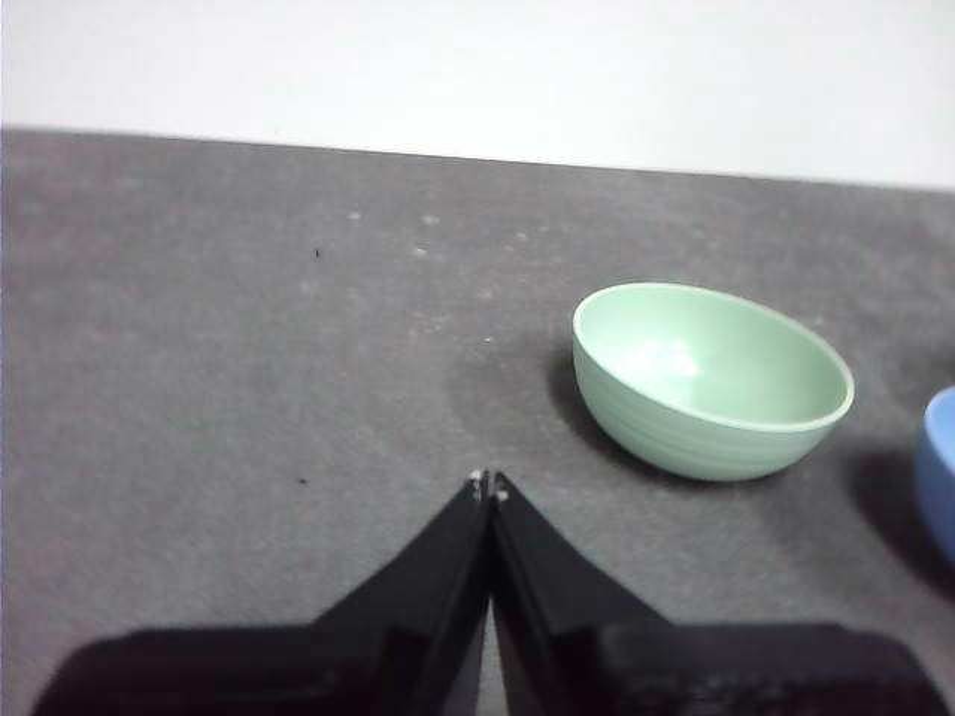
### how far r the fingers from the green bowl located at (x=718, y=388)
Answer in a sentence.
From the fingertips, the distance to the green bowl located at (x=718, y=388) comes to 287 millimetres.

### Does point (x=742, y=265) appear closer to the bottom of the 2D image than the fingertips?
No.

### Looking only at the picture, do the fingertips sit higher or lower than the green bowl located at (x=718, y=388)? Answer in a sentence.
In the picture, the fingertips appear lower than the green bowl located at (x=718, y=388).

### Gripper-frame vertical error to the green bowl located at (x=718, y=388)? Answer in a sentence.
In the tool frame, the vertical correction needed to align with the green bowl located at (x=718, y=388) is 80 millimetres down.

